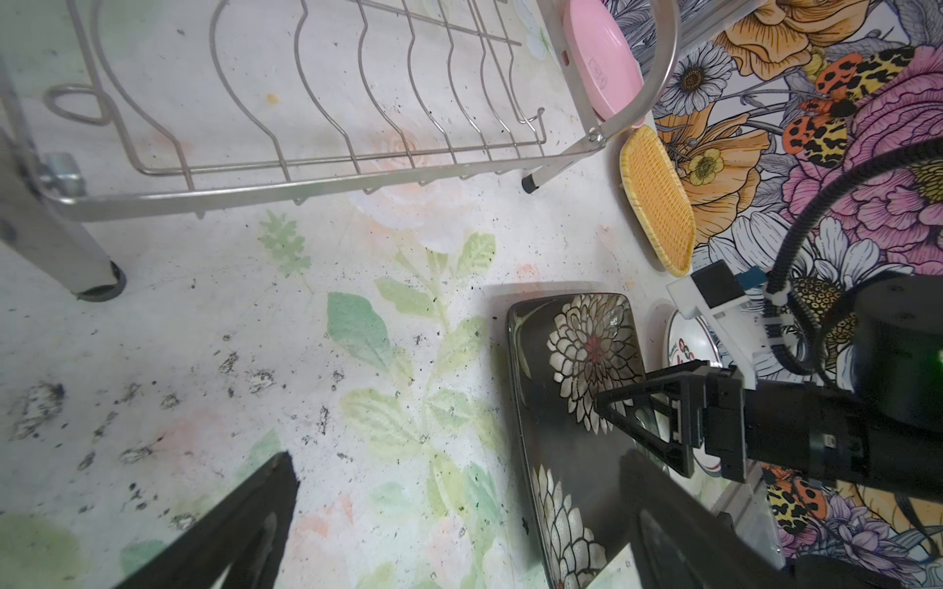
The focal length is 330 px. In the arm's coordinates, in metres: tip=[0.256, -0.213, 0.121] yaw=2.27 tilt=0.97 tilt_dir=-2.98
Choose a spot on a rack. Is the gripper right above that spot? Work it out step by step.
Rack: pixel (247, 103)
Going straight down, the gripper lands at: (334, 443)
Error right in the image: about -0.070 m
Error up in the image: about 0.169 m
Image right, in the arm's axes = (cos(yaw), sin(yaw)) = (cos(2.27), sin(2.27)) = (-0.644, 0.765)
Image up, in the arm's axes = (-sin(yaw), cos(yaw)) = (-0.765, -0.644)
Move = error right * image right + error up * image up = -0.070 * (-0.644, 0.765) + 0.169 * (-0.765, -0.644) = (-0.084, -0.162) m
Goal = tip + move = (0.256, -0.213) + (-0.084, -0.162) = (0.172, -0.375) m
Distance to move = sqrt((-0.084)^2 + (-0.162)^2) = 0.182 m
Lined up (within 0.02 m)? 0.182 >= 0.02, so no
